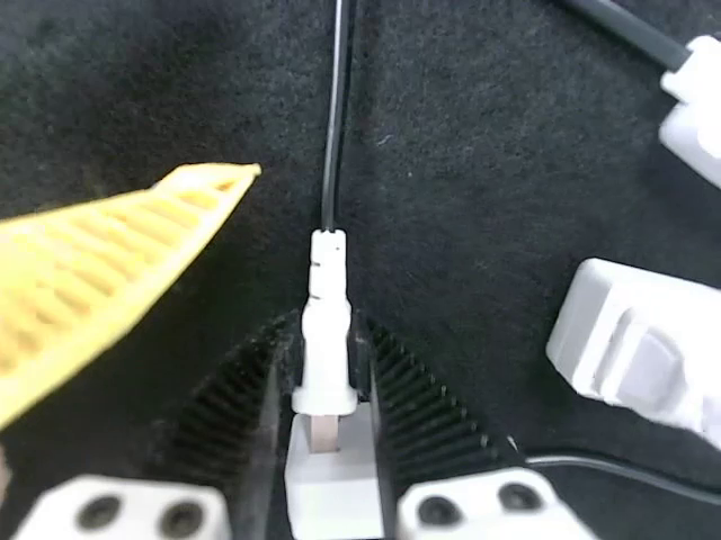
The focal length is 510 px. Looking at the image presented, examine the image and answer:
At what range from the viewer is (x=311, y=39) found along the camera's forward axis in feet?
0.376

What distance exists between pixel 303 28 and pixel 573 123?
66 millimetres

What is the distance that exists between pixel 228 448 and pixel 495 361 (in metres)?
0.079

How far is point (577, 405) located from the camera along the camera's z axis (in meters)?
0.144

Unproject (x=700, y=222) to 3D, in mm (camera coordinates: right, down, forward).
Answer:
(86, -10, 128)

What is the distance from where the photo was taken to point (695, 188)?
125 millimetres

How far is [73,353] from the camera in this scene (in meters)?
0.066

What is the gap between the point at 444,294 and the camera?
0.133 meters

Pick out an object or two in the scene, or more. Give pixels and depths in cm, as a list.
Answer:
- metal prong (322, 433): 12.4 cm
- white socket block (329, 491): 11.9 cm

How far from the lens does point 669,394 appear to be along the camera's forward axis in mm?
117

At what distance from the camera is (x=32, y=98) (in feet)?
0.387

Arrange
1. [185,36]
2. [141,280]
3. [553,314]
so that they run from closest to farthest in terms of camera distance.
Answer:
[141,280] → [185,36] → [553,314]

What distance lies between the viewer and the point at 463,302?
13.4cm

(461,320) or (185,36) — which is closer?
(185,36)

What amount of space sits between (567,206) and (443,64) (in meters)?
0.046

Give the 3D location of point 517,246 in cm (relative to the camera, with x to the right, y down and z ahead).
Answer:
(4.1, -0.4, 13.0)

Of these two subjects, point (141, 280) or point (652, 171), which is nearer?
point (141, 280)

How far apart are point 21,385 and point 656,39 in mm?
136
